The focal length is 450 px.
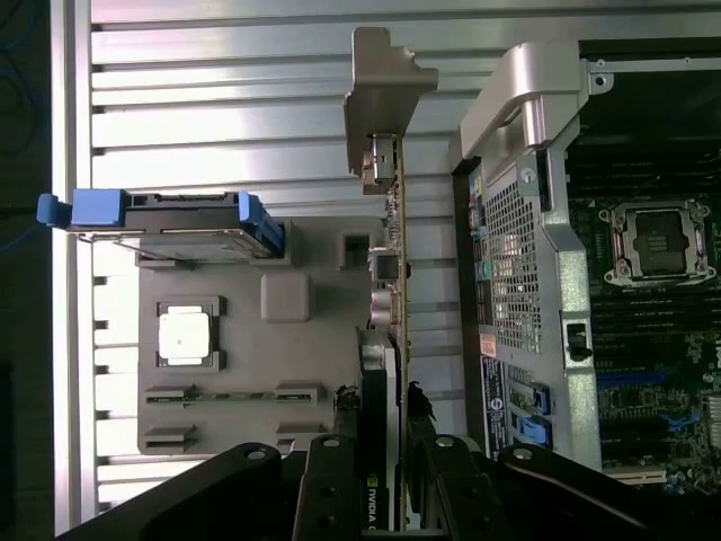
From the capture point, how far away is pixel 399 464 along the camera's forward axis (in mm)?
135

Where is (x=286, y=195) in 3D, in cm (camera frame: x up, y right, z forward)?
(7.4, -6.7, 41.0)

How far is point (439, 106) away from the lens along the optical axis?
0.416 m

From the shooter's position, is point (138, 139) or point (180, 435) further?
point (138, 139)

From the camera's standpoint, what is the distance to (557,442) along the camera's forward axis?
9.75 inches

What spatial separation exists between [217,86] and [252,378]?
0.897 ft

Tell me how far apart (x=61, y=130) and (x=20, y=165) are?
1339 mm

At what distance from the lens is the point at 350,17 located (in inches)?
16.62

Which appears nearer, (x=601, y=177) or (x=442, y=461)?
(x=442, y=461)

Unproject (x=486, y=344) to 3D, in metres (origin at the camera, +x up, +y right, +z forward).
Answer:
(-0.057, 0.105, 0.367)

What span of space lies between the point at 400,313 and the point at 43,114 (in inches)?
69.26

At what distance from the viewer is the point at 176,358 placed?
0.376 meters

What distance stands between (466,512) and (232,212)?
20.9cm

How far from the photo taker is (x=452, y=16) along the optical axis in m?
0.425

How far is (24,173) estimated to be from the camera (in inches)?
56.42

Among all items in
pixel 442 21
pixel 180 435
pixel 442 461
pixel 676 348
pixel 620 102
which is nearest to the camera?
pixel 442 461

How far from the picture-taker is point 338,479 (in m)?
0.089

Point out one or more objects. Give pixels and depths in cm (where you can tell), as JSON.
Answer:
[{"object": "gpu", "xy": [391, 225]}, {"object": "computer case", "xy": [530, 281], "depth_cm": 27.7}, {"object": "grey holder", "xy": [225, 383], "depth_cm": 39.0}]
